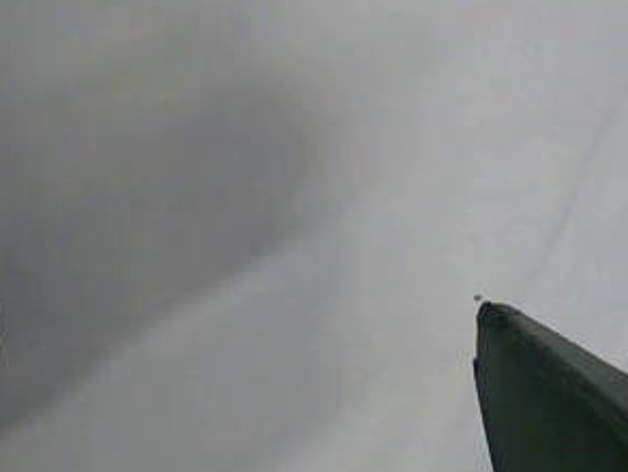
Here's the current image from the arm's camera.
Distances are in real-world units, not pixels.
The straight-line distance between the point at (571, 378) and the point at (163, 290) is 95 mm.
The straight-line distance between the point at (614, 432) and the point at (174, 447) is 119 mm.
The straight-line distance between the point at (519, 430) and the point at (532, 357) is 13 mm.
